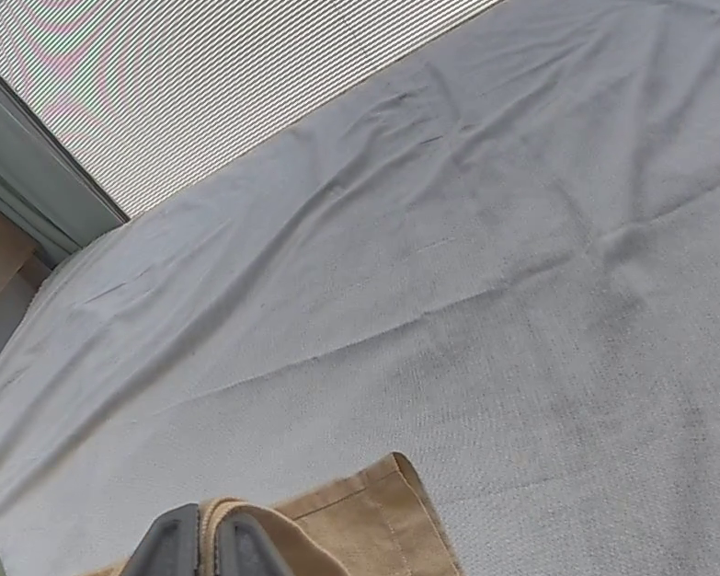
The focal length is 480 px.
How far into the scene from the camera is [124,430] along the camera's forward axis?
45.4cm

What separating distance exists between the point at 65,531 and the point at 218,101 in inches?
36.84

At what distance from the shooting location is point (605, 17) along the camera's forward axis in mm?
560

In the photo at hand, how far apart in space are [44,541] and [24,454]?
0.627 feet

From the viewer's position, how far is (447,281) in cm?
39.5

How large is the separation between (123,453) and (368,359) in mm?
268

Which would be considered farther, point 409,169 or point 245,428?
point 409,169

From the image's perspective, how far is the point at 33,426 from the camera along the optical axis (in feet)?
1.823

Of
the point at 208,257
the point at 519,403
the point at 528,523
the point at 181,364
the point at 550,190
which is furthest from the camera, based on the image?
the point at 208,257

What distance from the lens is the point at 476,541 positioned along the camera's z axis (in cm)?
24.1

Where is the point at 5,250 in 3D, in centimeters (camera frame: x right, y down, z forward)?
(-92.2, -9.3, 102.1)

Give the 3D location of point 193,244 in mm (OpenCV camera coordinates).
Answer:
(-264, -70, 733)

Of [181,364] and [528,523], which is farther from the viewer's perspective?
[181,364]

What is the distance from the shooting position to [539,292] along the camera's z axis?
1.118ft

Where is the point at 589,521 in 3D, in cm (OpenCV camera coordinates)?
(11.7, 11.1, 22.3)

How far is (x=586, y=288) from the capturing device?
12.66 inches

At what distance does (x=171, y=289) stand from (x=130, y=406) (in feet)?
0.710

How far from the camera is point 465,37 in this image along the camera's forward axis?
2.521ft

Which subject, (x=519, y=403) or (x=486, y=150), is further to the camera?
(x=486, y=150)

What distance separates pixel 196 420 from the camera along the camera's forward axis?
41.4 centimetres

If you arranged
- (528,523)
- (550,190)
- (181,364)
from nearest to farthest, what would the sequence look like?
(528,523) < (550,190) < (181,364)

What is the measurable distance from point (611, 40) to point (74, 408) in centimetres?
80.4

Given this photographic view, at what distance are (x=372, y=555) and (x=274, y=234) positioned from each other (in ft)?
1.354
